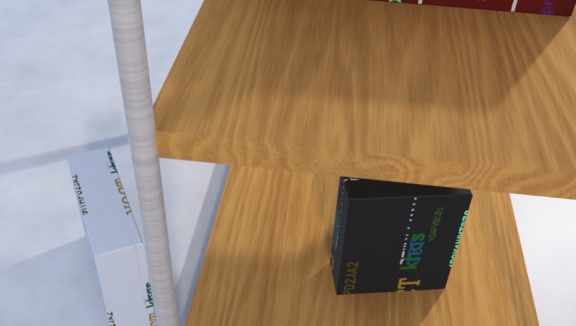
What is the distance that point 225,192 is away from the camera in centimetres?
49.0

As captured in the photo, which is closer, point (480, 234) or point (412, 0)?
point (412, 0)

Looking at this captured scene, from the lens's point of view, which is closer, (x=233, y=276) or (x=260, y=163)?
(x=260, y=163)

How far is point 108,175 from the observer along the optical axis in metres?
0.407

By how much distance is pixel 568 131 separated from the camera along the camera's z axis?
27.4cm

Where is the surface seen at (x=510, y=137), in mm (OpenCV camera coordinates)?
(93, -11, 270)

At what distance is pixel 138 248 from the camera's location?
365mm

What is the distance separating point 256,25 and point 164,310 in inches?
6.11

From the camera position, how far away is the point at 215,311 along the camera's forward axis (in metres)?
0.405

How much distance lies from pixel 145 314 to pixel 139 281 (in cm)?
3.2

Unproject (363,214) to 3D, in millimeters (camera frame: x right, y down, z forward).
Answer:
(43, 30, 372)

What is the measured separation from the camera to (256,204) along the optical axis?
0.481m

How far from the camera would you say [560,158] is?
0.852ft

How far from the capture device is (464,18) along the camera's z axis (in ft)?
1.153

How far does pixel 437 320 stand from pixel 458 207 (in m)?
0.079

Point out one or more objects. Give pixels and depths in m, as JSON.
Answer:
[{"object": "box", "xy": [112, 239], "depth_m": 0.365}]

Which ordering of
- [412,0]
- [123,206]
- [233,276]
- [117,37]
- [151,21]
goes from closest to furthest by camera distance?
[117,37] < [412,0] < [123,206] < [233,276] < [151,21]

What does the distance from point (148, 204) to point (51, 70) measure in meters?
0.408
